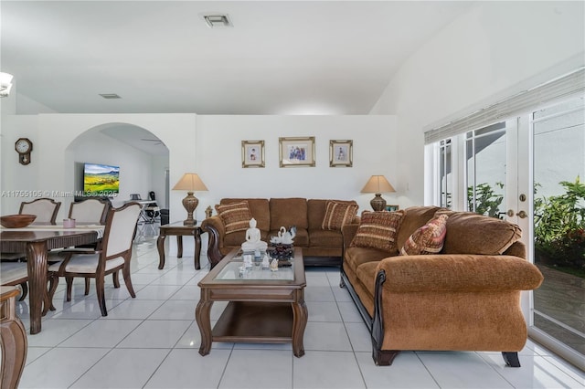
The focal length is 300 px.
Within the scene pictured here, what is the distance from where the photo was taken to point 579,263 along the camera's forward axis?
1874 millimetres

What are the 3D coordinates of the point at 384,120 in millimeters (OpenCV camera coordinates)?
(1535, -1229, 4934)

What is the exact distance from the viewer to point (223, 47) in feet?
12.0

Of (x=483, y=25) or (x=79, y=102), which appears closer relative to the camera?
(x=483, y=25)

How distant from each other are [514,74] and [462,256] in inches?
59.3

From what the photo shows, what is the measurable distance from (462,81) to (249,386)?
10.2 ft

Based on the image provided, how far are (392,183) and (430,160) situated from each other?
1.24m

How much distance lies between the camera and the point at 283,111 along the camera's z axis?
21.2 feet

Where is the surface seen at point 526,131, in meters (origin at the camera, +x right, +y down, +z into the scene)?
(1.75, -0.47, 2.20)

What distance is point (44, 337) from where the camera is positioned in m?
2.14

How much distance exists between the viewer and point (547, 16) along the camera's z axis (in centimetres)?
192

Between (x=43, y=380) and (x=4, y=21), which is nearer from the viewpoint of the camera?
(x=43, y=380)

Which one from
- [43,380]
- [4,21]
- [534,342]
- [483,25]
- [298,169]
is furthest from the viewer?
[298,169]

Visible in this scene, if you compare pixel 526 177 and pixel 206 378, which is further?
pixel 526 177

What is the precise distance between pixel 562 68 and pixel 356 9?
1.81 meters

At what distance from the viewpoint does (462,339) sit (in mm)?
1708

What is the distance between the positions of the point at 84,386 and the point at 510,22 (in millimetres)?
3696

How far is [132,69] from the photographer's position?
4.29 metres

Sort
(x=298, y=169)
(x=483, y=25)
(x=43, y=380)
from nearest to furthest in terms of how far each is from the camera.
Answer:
(x=43, y=380)
(x=483, y=25)
(x=298, y=169)

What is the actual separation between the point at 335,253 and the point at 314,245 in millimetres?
285

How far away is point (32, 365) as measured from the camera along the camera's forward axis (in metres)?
1.79

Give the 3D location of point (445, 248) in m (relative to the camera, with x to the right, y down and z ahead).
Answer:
(1.08, 0.38, 2.08)

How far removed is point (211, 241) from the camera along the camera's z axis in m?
3.77
